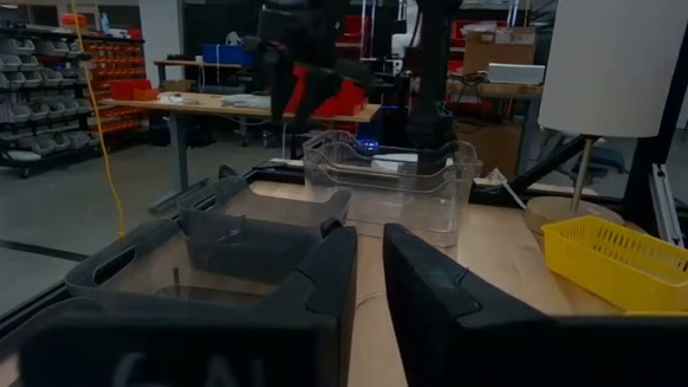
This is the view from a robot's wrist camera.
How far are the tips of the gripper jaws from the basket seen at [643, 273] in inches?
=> The gap is 17.4 inches.
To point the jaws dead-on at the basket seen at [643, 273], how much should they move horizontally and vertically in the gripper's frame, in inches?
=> Shift 12.4 inches to the right and 7.2 inches down.
